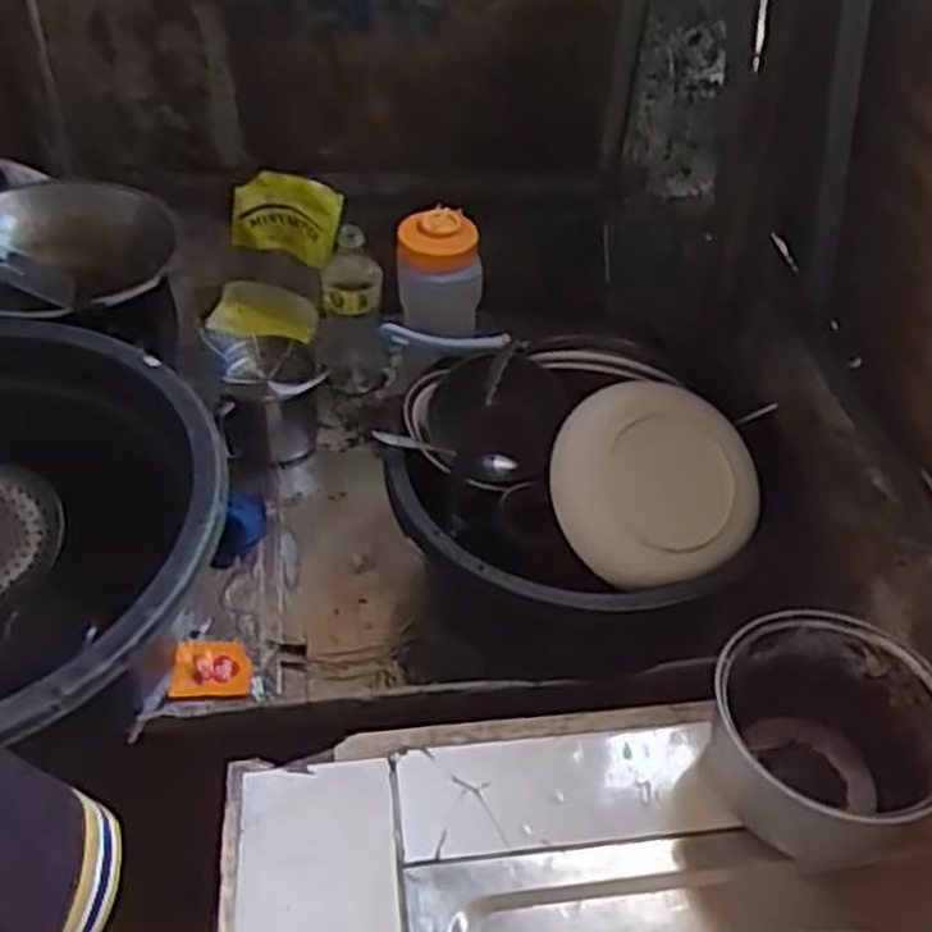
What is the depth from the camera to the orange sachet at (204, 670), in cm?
104.2
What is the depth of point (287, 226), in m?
1.407
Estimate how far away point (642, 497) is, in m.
0.934
